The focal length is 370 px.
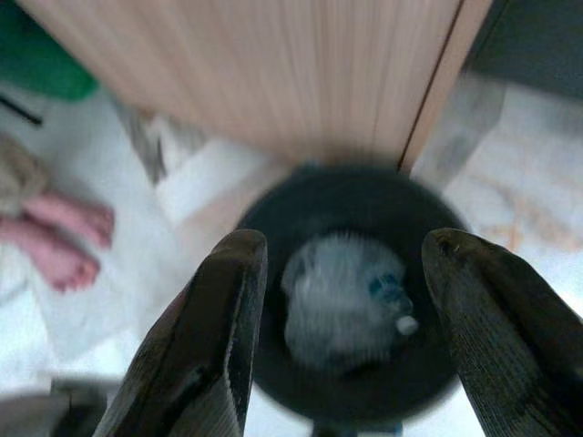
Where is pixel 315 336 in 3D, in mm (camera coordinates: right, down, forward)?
(45, 203, 618)

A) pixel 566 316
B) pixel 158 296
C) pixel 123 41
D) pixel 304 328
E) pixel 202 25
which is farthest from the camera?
pixel 158 296

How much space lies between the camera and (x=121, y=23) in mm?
451

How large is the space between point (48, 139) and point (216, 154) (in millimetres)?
427

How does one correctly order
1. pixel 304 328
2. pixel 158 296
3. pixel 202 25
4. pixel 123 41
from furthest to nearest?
pixel 158 296 > pixel 304 328 > pixel 123 41 > pixel 202 25

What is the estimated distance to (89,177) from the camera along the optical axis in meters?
0.839

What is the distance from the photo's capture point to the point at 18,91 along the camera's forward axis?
93.2 cm

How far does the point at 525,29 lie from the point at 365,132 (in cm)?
20.9

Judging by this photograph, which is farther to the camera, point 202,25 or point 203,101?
point 203,101

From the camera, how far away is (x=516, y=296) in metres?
0.066

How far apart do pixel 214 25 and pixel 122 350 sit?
620mm

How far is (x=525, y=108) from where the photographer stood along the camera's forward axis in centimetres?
74.7

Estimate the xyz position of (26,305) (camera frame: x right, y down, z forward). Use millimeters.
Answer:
(-544, 189, 772)

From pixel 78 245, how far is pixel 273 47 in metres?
0.639

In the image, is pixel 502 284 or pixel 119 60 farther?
pixel 119 60

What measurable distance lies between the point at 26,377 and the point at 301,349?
1.841 ft

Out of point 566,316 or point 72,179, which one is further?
point 72,179

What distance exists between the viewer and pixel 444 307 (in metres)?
0.088

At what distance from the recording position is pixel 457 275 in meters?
0.080

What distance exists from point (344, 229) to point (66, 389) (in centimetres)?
45.0

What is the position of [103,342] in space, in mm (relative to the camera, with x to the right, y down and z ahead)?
(-363, 251, 726)

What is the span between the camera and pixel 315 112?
46.7cm

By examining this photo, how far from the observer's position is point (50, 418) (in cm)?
33.8
